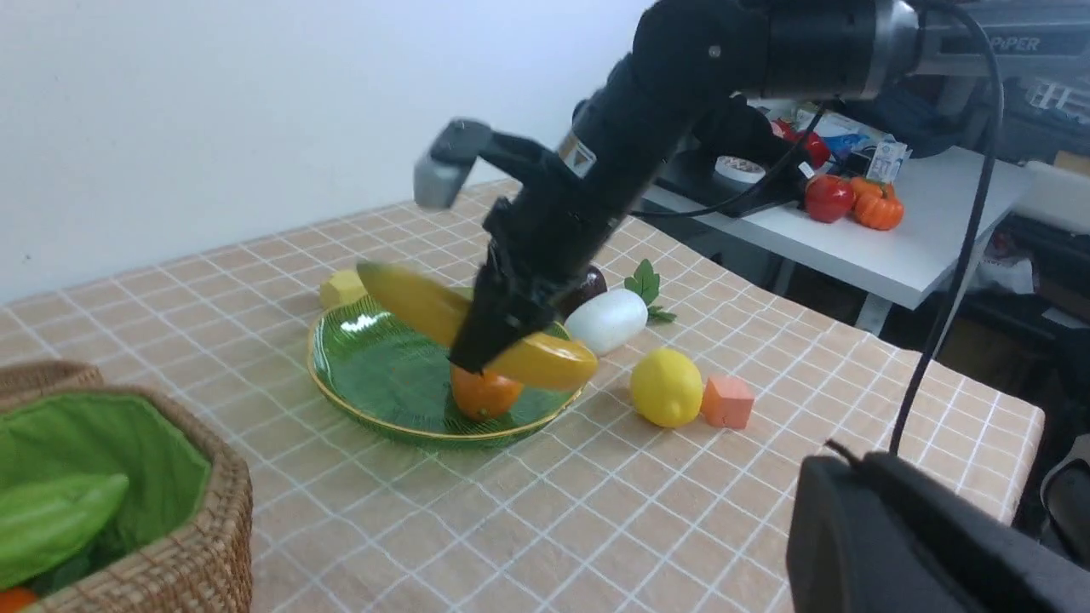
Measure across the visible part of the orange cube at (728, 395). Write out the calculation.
True size ≈ 5.0 cm
Edge pixels: (724, 427), (732, 376)
Size in the image = √((732 - 724)² + (427 - 376)²) = 52 px
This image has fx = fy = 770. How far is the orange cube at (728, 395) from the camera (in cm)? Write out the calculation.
Depth = focal length · true size / size in the image = 770 · 5.0 / 52 = 74.0 cm
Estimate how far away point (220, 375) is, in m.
0.658
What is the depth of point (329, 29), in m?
0.852
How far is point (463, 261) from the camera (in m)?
0.947
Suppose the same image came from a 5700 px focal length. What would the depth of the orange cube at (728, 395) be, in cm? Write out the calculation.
Depth = focal length · true size / size in the image = 5700 · 5.0 / 52 = 548.1 cm
